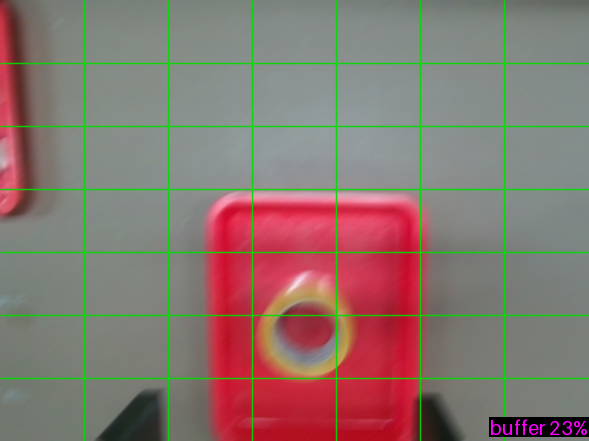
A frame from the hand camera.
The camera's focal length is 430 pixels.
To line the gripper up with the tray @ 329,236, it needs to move 0.026 metres to the right.
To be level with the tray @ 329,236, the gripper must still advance 0.392 metres.
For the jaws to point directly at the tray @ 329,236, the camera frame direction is up.
